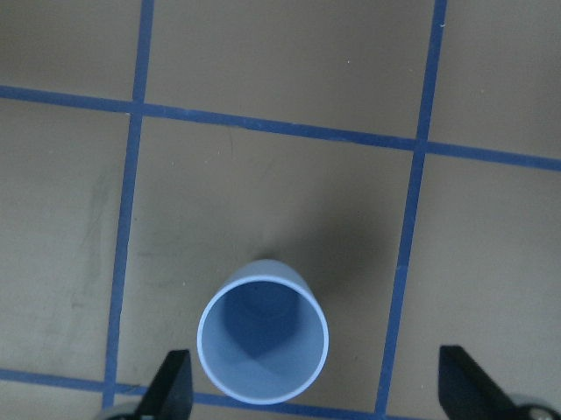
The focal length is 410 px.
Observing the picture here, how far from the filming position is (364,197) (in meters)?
0.342

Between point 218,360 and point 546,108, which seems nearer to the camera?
point 218,360

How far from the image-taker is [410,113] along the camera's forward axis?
33.6cm

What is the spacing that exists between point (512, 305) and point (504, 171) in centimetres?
11.6

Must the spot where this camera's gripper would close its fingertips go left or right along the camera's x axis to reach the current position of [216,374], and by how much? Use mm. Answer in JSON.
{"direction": "left", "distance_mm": 52}

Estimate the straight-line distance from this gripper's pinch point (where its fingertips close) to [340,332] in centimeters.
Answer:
20.1

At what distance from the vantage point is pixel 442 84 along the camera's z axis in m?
0.335

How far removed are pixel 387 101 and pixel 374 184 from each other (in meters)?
0.068

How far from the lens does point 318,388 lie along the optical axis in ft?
1.166

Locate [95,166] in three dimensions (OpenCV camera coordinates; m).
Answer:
(-0.154, -0.036, 0.336)

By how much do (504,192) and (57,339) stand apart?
0.400 m

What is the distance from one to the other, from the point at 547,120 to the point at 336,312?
24.0 cm

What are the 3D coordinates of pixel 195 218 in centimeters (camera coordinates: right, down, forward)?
(-7.2, 0.7, 34.1)

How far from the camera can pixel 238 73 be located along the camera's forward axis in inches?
13.02

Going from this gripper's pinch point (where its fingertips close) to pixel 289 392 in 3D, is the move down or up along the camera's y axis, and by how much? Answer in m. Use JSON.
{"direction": "down", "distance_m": 0.054}

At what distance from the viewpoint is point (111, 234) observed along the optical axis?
0.341 metres

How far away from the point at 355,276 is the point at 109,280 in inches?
8.21

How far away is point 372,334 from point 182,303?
165mm

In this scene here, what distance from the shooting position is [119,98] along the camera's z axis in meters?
0.331

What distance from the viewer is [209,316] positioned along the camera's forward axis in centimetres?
25.7

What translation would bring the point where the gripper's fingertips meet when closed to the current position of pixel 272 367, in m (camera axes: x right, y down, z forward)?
(-0.019, 0.050, 0.120)

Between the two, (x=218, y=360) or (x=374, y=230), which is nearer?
(x=218, y=360)

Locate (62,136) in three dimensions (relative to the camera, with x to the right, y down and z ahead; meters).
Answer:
(-0.180, -0.061, 0.333)

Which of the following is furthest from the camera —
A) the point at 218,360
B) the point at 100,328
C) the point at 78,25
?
the point at 100,328

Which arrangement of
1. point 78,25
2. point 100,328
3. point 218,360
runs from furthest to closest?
point 100,328 > point 78,25 > point 218,360

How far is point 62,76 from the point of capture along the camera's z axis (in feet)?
1.077
